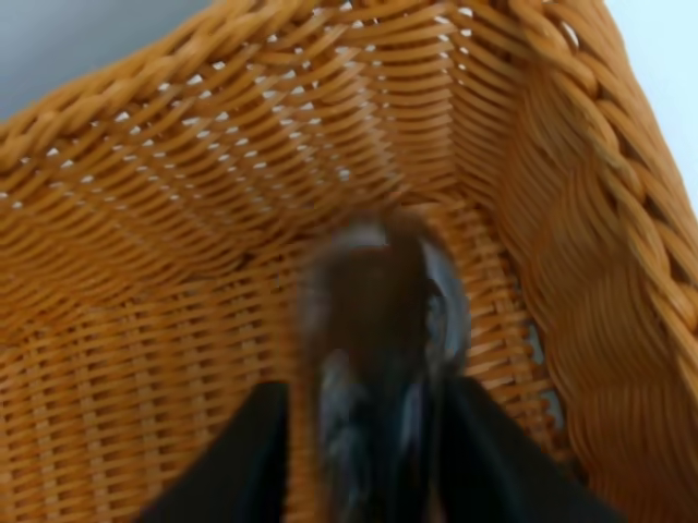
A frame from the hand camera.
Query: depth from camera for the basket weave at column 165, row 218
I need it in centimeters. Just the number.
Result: 21.6
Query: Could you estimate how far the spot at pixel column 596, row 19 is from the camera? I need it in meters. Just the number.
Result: 0.138
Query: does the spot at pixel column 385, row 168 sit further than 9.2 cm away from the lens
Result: yes
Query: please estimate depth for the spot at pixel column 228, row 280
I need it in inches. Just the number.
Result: 9.5
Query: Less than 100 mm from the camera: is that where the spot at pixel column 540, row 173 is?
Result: no
